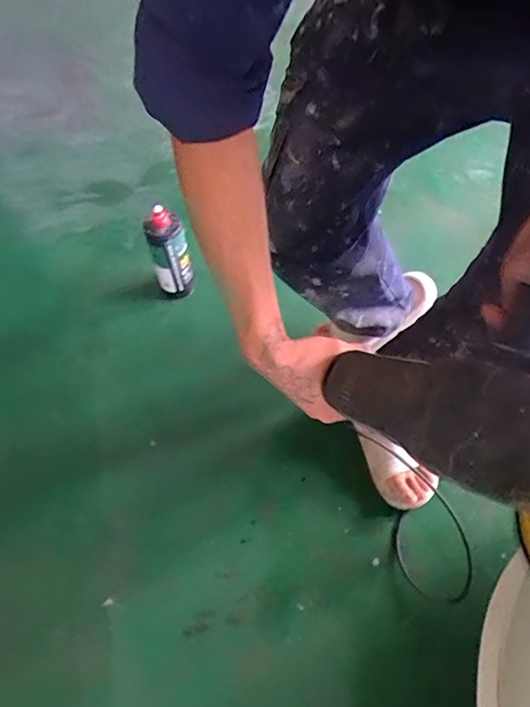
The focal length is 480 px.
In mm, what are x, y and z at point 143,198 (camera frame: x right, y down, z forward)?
(-337, -430, 1325)

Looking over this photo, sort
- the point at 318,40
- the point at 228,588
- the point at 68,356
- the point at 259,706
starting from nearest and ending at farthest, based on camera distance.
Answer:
the point at 318,40 < the point at 259,706 < the point at 228,588 < the point at 68,356

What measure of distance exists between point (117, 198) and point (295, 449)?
2.679ft

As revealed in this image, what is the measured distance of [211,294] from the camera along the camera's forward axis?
3.609 feet

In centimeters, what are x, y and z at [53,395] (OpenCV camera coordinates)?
(-45.9, 9.0, 103.6)

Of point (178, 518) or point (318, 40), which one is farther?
point (178, 518)

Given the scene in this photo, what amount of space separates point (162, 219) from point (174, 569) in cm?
67.2

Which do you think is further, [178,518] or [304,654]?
[178,518]

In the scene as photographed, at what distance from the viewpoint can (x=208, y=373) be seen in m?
1.05

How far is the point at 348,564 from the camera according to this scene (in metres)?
0.85

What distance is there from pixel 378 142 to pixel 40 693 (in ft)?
2.95

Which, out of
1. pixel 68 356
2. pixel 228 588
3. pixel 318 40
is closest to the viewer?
pixel 318 40

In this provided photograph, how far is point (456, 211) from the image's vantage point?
52.31 inches

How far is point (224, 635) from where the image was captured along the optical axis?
31.20 inches

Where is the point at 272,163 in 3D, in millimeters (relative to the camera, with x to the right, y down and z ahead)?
(8, -208, 523)

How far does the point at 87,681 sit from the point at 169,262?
757 millimetres

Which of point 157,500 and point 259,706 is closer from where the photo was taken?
point 259,706

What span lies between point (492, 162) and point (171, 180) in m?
0.91

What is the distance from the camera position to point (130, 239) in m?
1.24

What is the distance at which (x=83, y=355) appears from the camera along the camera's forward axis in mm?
1037

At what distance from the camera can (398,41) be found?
40.8 cm

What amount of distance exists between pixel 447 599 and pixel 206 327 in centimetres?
70.3

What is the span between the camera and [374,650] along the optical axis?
781 millimetres
